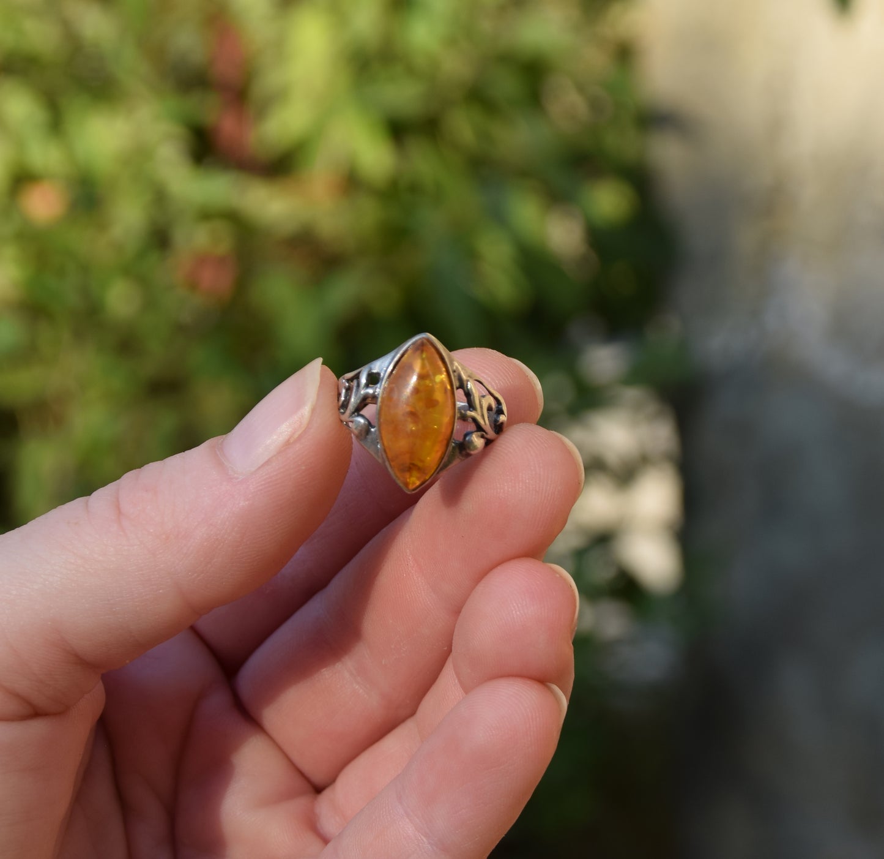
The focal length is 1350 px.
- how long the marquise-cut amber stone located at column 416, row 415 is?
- 18 mm
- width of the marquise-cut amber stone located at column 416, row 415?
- 9 mm
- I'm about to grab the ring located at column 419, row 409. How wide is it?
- 20 mm
